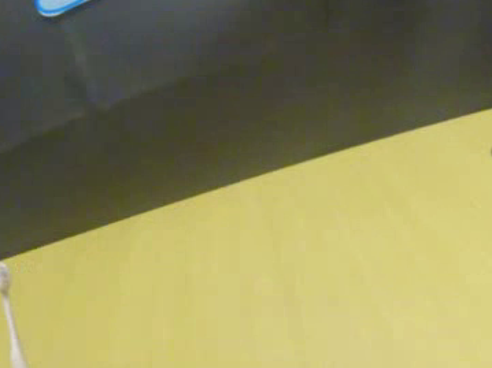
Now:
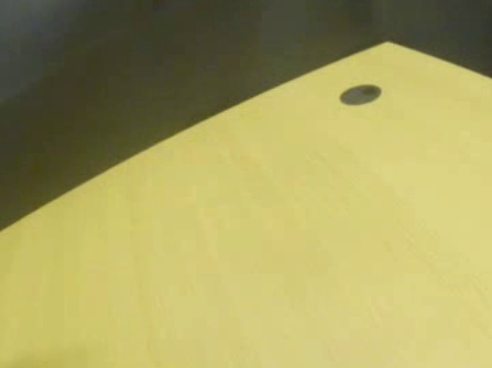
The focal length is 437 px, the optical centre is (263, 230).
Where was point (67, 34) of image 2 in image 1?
[227, 34]
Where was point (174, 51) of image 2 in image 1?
[333, 72]
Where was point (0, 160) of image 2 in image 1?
[125, 150]
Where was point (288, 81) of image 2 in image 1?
[433, 121]
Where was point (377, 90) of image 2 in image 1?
out of view
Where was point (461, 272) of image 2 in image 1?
out of view
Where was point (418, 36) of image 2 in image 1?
out of view
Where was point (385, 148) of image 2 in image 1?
out of view
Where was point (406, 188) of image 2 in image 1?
out of view
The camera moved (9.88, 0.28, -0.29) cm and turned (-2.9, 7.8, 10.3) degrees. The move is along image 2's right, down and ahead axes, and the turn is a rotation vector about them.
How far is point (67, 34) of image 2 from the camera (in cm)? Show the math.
Same point in image 1: (227, 34)
Lens distortion: too large to triangulate
Depth ≈ 51.6 cm
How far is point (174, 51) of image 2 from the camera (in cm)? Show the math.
Same point in image 1: (333, 72)
Lens distortion: too large to triangulate
Depth ≈ 57.5 cm
